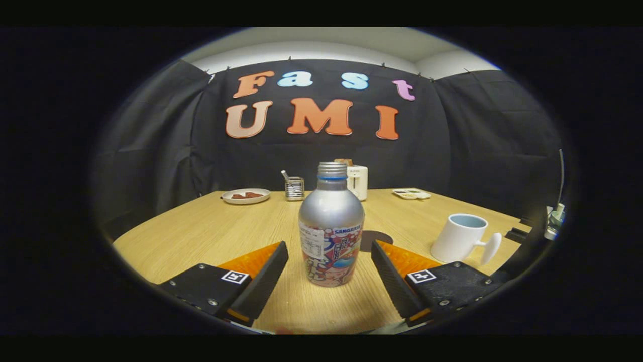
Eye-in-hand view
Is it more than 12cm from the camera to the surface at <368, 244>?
yes
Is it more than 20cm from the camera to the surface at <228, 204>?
yes
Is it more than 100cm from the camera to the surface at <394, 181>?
no
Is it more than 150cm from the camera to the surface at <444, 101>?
no
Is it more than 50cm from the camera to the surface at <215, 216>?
no
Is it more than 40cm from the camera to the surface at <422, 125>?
yes
